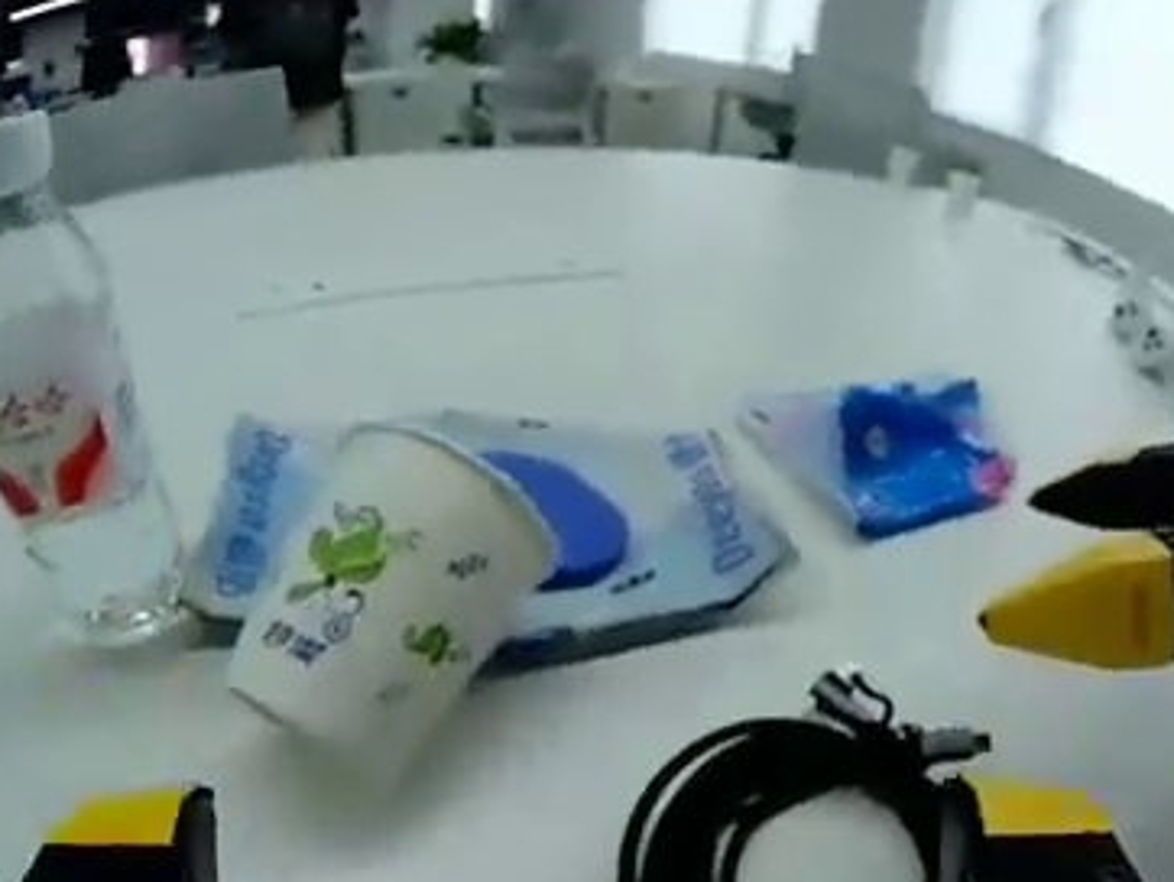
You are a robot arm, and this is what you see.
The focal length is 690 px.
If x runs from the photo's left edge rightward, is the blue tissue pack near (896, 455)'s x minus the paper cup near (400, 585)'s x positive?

yes

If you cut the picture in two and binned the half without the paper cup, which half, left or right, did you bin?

right

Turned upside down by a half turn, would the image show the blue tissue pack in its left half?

yes

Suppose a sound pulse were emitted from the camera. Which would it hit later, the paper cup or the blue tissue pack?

the blue tissue pack

